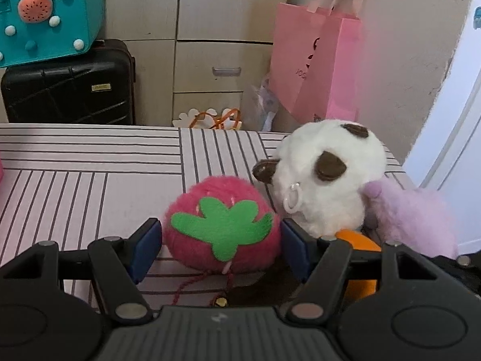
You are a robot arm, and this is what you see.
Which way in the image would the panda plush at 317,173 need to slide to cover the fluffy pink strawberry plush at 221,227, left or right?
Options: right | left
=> left
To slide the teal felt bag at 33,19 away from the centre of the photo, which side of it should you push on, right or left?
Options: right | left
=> right
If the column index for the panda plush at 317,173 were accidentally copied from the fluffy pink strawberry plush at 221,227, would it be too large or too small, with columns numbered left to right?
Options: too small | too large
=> too small
